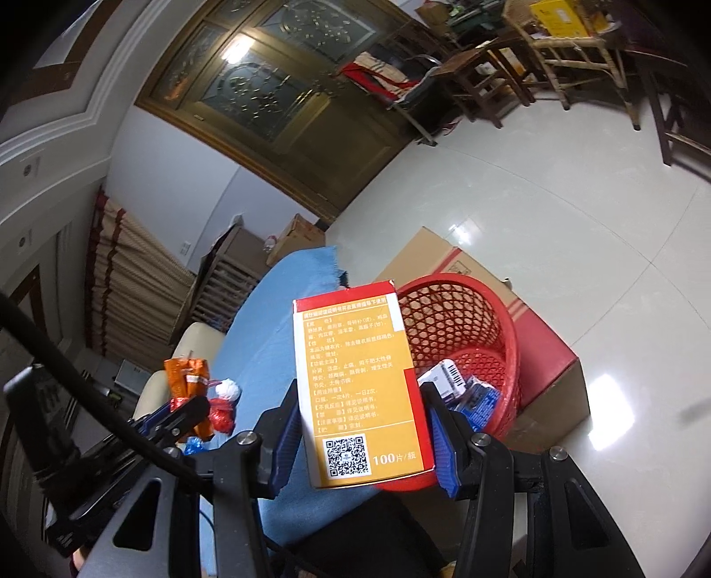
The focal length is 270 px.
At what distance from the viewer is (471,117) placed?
1527 mm

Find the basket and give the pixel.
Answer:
(489, 307)

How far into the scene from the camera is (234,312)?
2.507m

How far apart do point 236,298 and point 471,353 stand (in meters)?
2.440

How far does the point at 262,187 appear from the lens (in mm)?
2390

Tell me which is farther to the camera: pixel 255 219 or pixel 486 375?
pixel 255 219

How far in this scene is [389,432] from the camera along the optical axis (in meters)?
0.091

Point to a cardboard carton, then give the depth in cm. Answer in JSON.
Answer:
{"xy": [547, 387], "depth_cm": 26.6}

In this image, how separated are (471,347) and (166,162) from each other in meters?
3.113

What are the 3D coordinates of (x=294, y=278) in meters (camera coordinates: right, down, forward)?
(-0.150, -0.081, 0.612)

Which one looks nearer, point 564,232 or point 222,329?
point 564,232

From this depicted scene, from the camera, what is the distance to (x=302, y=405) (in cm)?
9.8

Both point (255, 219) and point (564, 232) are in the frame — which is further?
point (255, 219)

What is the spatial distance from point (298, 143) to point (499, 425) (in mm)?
2721

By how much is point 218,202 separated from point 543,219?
2.781m

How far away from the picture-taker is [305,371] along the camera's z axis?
4.08 inches

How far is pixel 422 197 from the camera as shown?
1590mm

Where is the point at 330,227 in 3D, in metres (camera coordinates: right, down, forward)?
(-0.304, -0.887, 2.736)

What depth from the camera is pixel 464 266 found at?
18.49 inches
